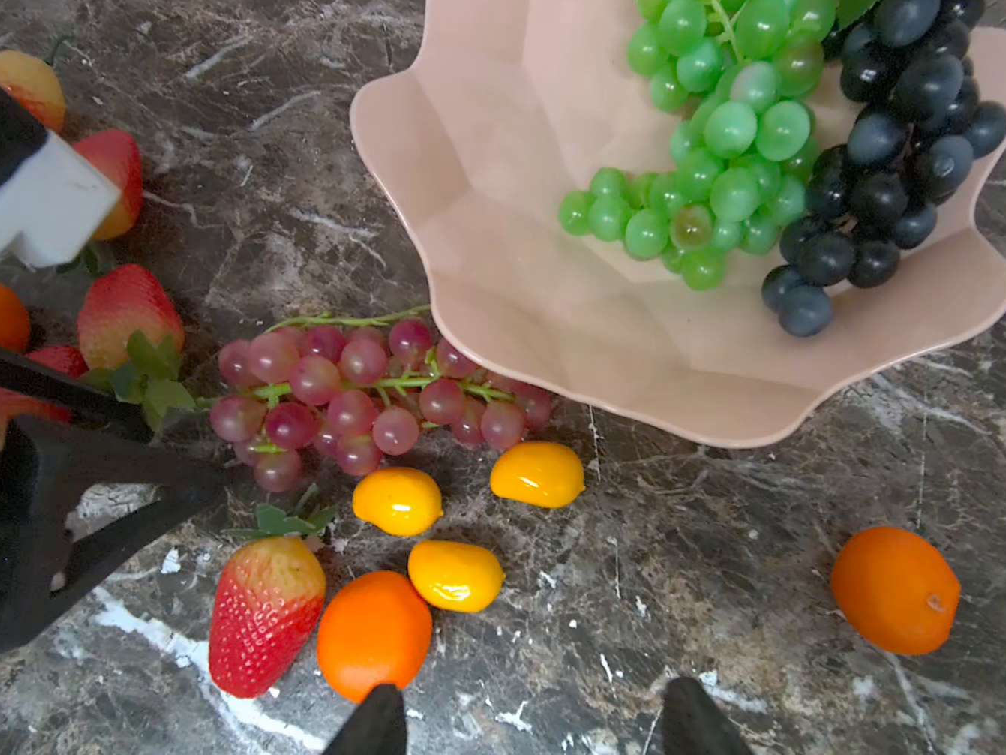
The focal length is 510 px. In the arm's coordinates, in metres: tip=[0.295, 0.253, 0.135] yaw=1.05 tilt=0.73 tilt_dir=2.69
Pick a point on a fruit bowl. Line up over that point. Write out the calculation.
Fruit bowl: at (518, 103)
Where the gripper would land: (548, 629)
Offset right in the picture ≈ -0.011 m
Offset up in the picture ≈ 0.224 m
Picture right, in the arm's axes = (cos(yaw), sin(yaw)) = (cos(1.05), sin(1.05)) = (0.498, 0.867)
Picture up, in the arm's axes = (-sin(yaw), cos(yaw)) = (-0.867, 0.498)
Move = offset right × picture right + offset up × picture up = -0.011 × (0.498, 0.867) + 0.224 × (-0.867, 0.498) = (-0.200, 0.102) m
Target = tip + move = (0.295, 0.253) + (-0.200, 0.102) = (0.095, 0.355) m
Distance to move = √((-0.200)² + 0.102²) = 0.225 m
Lined up already (within 0.02 m)? 0.225 ≥ 0.02, so no
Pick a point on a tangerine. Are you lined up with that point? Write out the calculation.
Tangerine: at (893, 579)
Where the gripper would land: (548, 629)
Offset right in the picture ≈ 0.129 m
Offset up in the picture ≈ 0.019 m
Picture right, in the arm's axes = (cos(yaw), sin(yaw)) = (cos(1.05), sin(1.05)) = (0.498, 0.867)
Picture up, in the arm's axes = (-sin(yaw), cos(yaw)) = (-0.867, 0.498)
Move = offset right × picture right + offset up × picture up = 0.129 × (0.498, 0.867) + 0.019 × (-0.867, 0.498) = (0.048, 0.121) m
Target = tip + move = (0.295, 0.253) + (0.048, 0.121) = (0.343, 0.374) m
Distance to move = √(0.048² + 0.121²) = 0.130 m
Lined up (within 0.02 m)? 0.130 ≥ 0.02, so no
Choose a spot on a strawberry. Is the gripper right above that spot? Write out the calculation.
Strawberry: at (274, 579)
Where the gripper would land: (548, 629)
Offset right in the picture ≈ -0.103 m
Offset up in the picture ≈ 0.019 m
Picture right, in the arm's axes = (cos(yaw), sin(yaw)) = (cos(1.05), sin(1.05)) = (0.498, 0.867)
Picture up, in the arm's axes = (-sin(yaw), cos(yaw)) = (-0.867, 0.498)
Move = offset right × picture right + offset up × picture up = -0.103 × (0.498, 0.867) + 0.019 × (-0.867, 0.498) = (-0.068, -0.080) m
Target = tip + move = (0.295, 0.253) + (-0.068, -0.080) = (0.227, 0.173) m
Distance to move = √((-0.068)² + (-0.080)²) = 0.105 m
Lined up (within 0.02 m)? 0.105 ≥ 0.02, so no
